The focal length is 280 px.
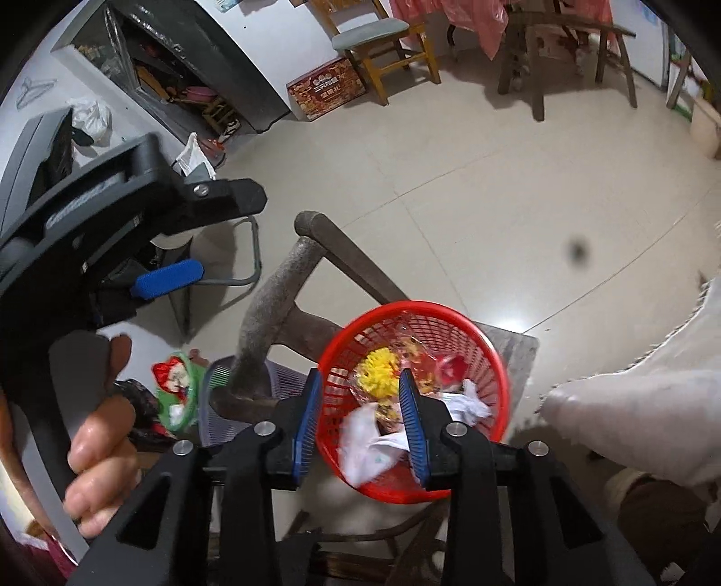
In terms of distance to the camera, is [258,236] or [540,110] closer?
[540,110]

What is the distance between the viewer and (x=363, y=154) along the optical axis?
1137mm

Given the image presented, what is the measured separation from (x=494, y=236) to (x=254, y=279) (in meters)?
0.95

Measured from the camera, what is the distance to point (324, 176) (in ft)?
4.04

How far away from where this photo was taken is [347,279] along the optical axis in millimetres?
979

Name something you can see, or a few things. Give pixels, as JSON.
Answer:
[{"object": "red basket", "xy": [484, 343]}]

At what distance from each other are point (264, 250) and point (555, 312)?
120.1cm

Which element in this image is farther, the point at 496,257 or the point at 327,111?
the point at 327,111

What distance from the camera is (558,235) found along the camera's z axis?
622mm

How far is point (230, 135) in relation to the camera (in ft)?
6.98

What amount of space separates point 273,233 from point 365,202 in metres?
0.50

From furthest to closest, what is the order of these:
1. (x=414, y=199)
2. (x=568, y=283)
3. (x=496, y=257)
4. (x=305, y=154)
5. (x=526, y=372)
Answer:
(x=305, y=154), (x=414, y=199), (x=496, y=257), (x=568, y=283), (x=526, y=372)

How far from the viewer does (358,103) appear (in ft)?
4.32

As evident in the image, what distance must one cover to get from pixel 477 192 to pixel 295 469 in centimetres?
92.3

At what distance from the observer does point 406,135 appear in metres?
1.04

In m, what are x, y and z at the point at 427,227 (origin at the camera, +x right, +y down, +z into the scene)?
(0.212, -0.249, 0.859)

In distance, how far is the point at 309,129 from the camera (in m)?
1.48

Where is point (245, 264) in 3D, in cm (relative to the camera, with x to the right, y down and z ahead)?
(-54.9, -18.6, 120.4)
